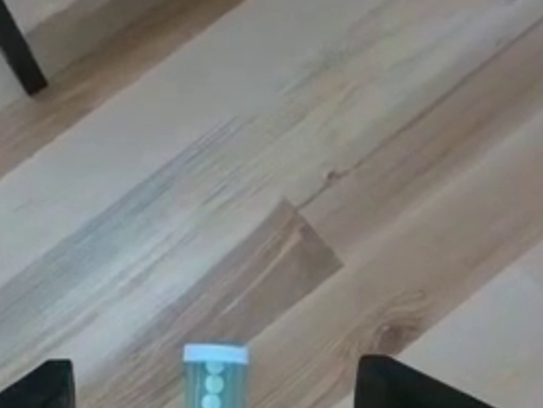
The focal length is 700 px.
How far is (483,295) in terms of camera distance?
0.32 m

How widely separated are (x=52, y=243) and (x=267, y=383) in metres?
0.12

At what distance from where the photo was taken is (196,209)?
0.32m

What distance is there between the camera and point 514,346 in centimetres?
31.3

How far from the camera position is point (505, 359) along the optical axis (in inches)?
12.24

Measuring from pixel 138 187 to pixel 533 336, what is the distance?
184 millimetres

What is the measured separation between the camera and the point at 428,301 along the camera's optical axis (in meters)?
0.32

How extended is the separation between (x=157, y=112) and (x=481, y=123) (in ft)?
0.49

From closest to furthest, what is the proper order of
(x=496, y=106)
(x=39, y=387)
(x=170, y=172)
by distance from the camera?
(x=39, y=387) → (x=170, y=172) → (x=496, y=106)

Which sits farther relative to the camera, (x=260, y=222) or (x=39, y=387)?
(x=260, y=222)

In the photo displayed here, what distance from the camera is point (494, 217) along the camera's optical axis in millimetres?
331

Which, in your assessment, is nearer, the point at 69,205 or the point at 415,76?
the point at 69,205

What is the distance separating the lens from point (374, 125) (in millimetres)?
341

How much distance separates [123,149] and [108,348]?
9.5cm

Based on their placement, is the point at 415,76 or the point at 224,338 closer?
the point at 224,338

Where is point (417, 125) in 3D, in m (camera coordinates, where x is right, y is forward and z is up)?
(0.065, 0.343, 0.035)

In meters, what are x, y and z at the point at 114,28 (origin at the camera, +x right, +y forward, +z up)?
(-0.079, 0.348, 0.087)

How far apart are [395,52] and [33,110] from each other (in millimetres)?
177

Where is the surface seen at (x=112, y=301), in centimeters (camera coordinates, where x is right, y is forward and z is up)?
(-7.2, 30.4, -4.4)

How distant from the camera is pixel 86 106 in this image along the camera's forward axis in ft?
1.09

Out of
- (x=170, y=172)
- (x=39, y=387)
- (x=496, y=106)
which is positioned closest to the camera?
(x=39, y=387)

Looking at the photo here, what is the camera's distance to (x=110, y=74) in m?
0.34
